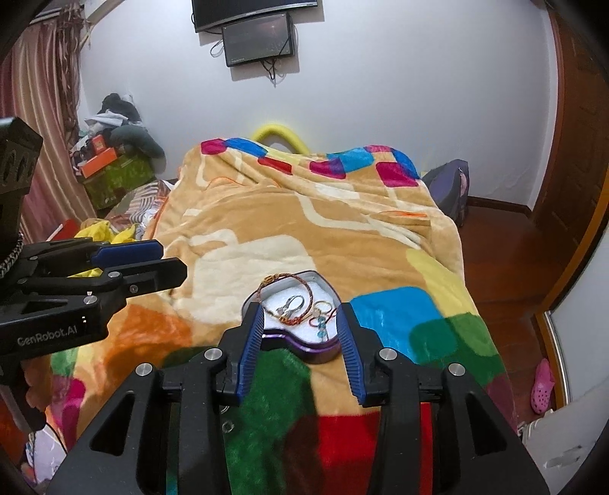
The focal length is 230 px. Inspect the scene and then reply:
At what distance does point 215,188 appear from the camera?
56.9 centimetres

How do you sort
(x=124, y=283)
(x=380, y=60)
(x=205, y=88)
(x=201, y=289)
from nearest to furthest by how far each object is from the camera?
(x=124, y=283)
(x=201, y=289)
(x=380, y=60)
(x=205, y=88)

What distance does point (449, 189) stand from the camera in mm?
1083

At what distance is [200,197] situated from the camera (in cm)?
56.4

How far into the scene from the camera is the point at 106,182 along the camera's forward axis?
1173mm

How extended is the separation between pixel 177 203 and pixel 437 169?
1.385 metres

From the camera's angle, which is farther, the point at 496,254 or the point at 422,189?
the point at 496,254

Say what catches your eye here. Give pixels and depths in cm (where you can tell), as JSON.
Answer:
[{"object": "red-and-gold cord bracelet", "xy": [289, 301]}, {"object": "heart-shaped tin", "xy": [301, 343], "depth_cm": 19.2}]

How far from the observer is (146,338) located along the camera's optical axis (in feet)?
0.696

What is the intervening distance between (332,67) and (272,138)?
57.9 cm

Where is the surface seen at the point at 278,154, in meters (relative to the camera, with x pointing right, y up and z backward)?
(-0.064, 0.337, -0.767)

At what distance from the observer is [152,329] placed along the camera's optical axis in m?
0.231

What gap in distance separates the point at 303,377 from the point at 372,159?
2.127ft

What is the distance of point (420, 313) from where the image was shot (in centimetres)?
23.1

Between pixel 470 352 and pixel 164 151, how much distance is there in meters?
1.986

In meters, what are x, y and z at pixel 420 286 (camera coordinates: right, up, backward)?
(0.154, -0.042, -0.261)

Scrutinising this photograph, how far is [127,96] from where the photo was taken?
1.150m

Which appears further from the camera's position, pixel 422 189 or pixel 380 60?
pixel 380 60
